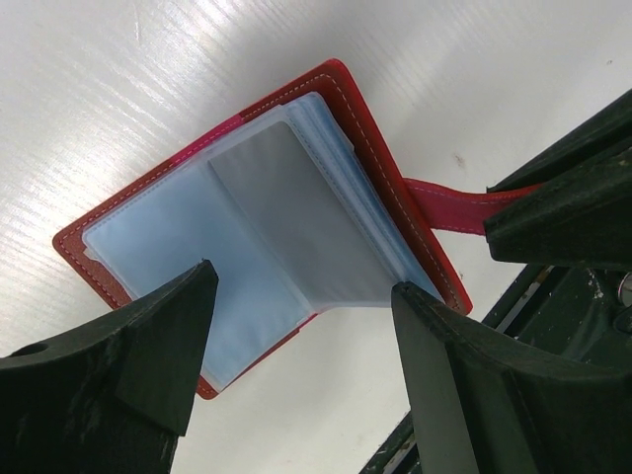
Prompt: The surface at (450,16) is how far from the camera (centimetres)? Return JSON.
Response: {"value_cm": 18.5}

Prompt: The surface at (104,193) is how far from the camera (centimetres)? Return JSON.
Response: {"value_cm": 15.7}

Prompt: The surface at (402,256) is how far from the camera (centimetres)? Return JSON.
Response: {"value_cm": 13.1}

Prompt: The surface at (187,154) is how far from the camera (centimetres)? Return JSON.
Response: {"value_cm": 16.2}

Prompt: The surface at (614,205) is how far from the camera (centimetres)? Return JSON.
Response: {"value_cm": 7.2}

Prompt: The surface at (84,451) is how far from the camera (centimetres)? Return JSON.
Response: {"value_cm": 7.0}

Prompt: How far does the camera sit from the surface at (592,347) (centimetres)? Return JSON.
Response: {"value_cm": 28.2}

